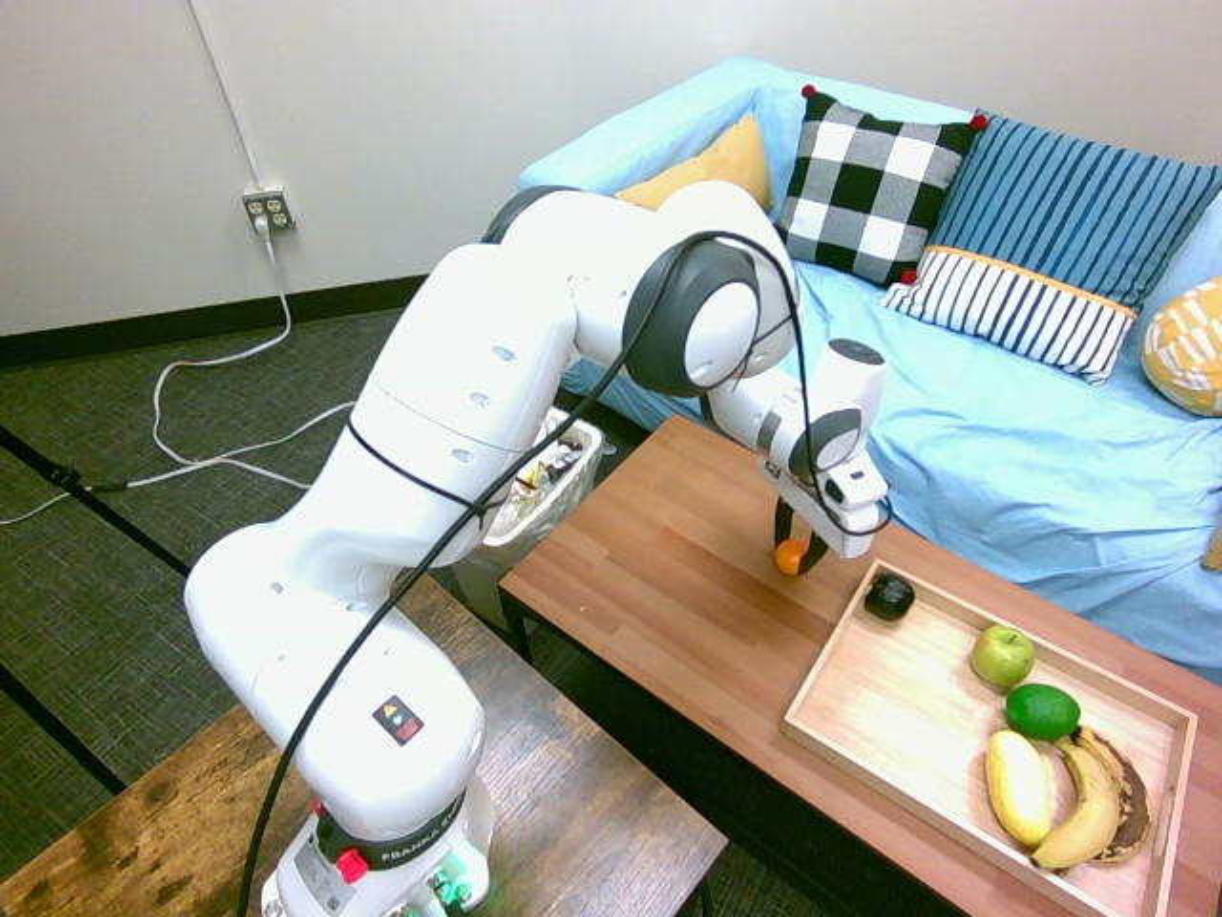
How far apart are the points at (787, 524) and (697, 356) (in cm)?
64.5
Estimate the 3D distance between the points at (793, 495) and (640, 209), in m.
0.589
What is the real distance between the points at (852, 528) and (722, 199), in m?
0.493
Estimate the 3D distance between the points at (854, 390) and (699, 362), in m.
0.429
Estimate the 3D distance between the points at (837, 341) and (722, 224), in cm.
37.0
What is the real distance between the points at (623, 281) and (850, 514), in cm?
54.6
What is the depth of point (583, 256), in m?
0.496
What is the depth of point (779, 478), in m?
1.036
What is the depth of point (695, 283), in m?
0.456
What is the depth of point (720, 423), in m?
0.889
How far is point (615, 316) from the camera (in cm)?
48.1
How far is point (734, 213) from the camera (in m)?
0.553
